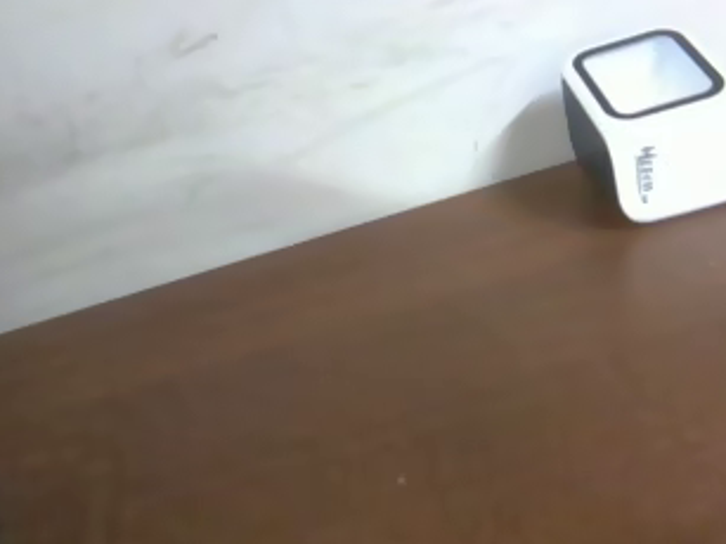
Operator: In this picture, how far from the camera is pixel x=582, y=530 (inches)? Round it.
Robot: about 12 inches
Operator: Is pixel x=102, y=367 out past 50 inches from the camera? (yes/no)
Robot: no
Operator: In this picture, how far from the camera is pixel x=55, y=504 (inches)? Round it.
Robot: about 16 inches
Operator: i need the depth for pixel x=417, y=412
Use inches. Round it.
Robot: about 16 inches
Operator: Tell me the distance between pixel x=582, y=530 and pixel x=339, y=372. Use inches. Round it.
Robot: about 7 inches
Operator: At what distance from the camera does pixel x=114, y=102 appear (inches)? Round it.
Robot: about 23 inches
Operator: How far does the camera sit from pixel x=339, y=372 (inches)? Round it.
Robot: about 18 inches
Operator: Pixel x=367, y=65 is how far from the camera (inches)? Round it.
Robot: about 24 inches
